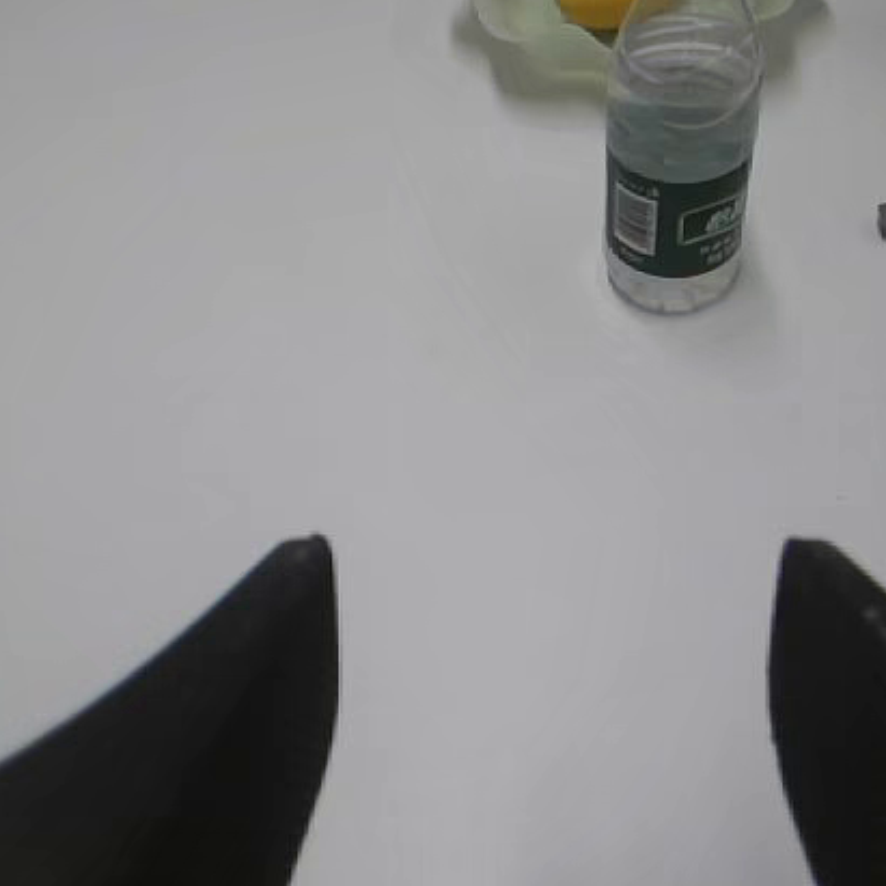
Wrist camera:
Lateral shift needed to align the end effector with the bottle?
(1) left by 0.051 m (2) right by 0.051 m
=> 2
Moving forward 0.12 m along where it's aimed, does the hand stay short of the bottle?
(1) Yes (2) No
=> 1
